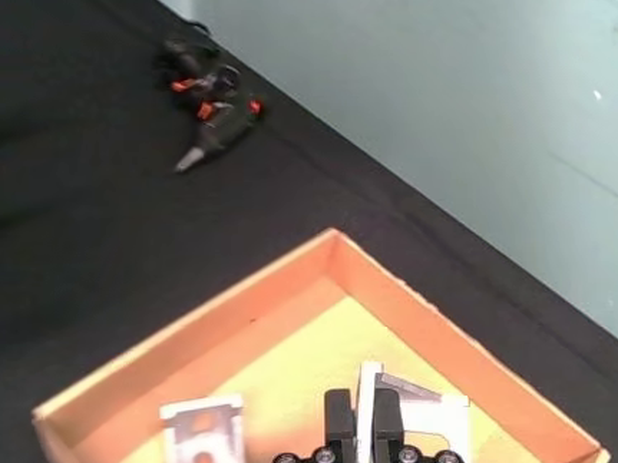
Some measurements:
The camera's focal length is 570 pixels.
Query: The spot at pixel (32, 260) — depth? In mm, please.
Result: 351 millimetres
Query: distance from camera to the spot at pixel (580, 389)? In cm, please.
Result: 37.1 centimetres
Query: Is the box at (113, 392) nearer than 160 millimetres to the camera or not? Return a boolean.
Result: false
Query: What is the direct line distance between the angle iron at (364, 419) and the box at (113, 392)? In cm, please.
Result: 17.4 centimetres
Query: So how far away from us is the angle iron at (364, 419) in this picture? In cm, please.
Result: 15.0 centimetres
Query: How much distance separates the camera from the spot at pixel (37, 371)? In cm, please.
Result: 30.2 centimetres
